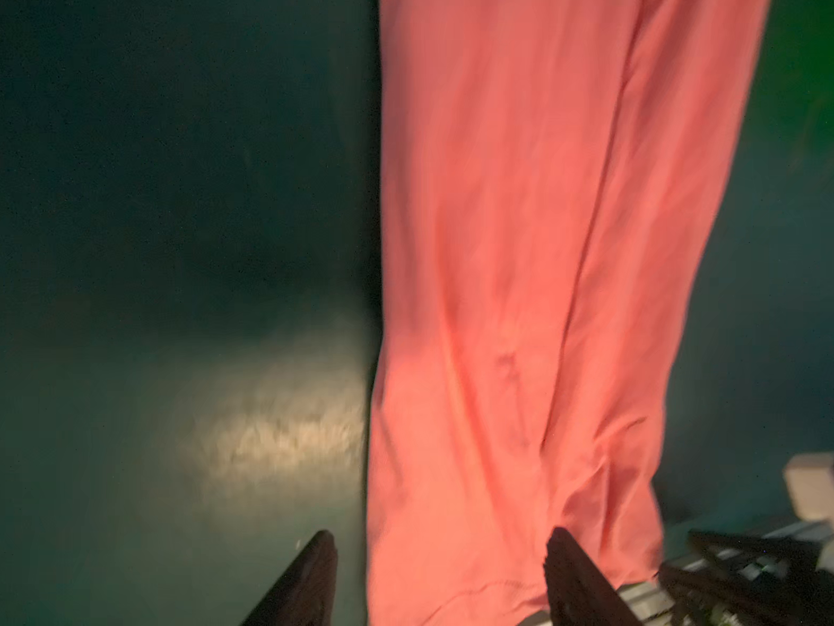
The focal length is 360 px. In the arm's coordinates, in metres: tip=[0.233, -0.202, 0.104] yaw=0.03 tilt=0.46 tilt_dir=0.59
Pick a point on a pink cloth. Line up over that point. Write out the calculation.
Pink cloth: at (565, 100)
Spot straight below the gripper: (364, 385)
Error right in the picture ≈ 0.100 m
Error up in the picture ≈ 0.129 m
Picture right, in the arm's axes = (cos(yaw), sin(yaw)) = (cos(0.03), sin(0.03)) = (1.000, 0.030)
Picture up, in the arm's axes = (-sin(yaw), cos(yaw)) = (-0.030, 1.000)
Move = error right * picture right + error up * picture up = 0.100 * (1.000, 0.030) + 0.129 * (-0.030, 1.000) = (0.096, 0.132) m
Goal = tip + move = (0.233, -0.202) + (0.096, 0.132) = (0.329, -0.070) m
Distance to move = sqrt(0.096^2 + 0.132^2) = 0.163 m
Lined up to begin with (within 0.02 m)? 0.163 >= 0.02, so no
